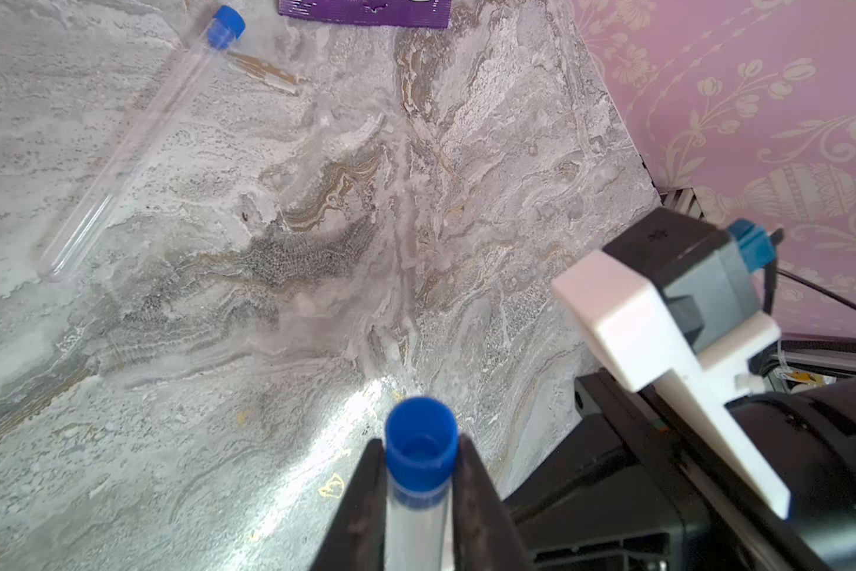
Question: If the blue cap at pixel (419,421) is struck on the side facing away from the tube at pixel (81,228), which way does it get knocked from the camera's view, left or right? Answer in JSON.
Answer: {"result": "left"}

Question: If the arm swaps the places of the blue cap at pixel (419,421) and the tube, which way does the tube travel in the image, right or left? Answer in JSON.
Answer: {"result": "right"}

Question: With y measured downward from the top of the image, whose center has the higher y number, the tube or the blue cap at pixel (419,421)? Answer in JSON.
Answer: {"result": "the blue cap"}

